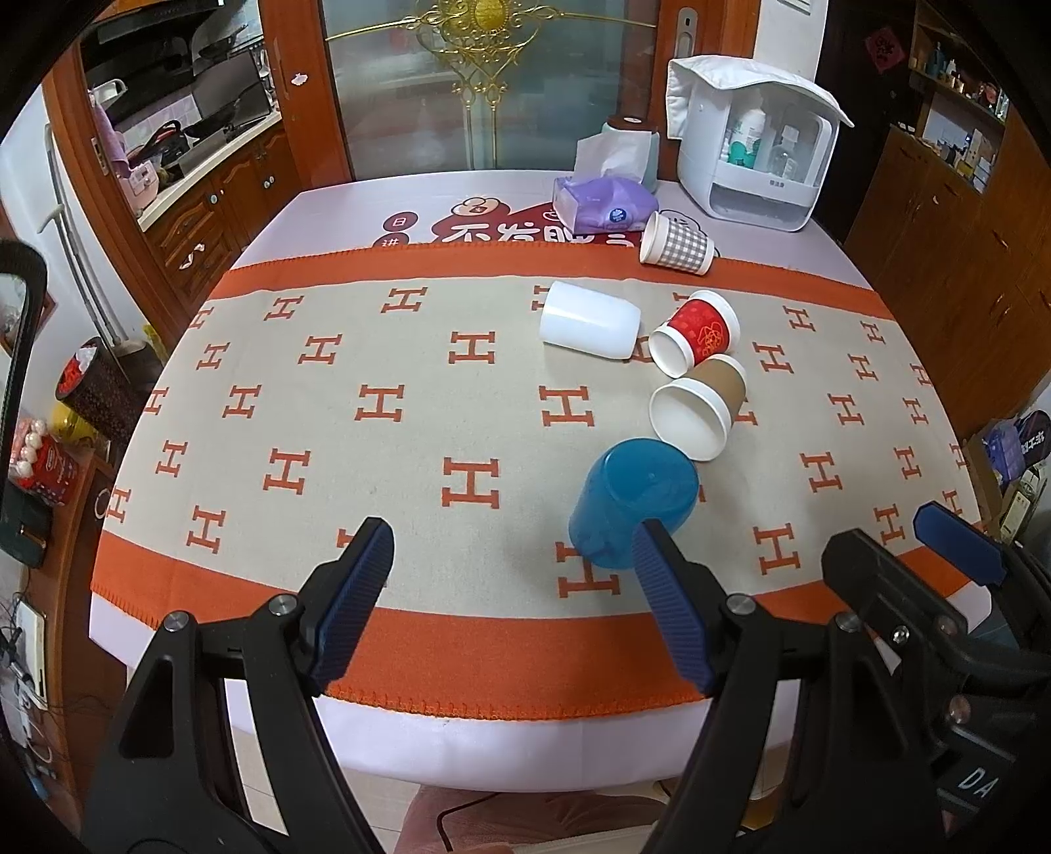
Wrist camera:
- the blue plastic cup seen at (628, 506) / the brown-sleeved paper cup seen at (700, 408) distance: 14.5 cm
- the white plastic cup seen at (590, 320) / the purple tissue pack seen at (602, 201) distance: 26.5 cm
- the checked paper cup seen at (677, 242) / the red paper cup seen at (697, 332) distance: 17.6 cm
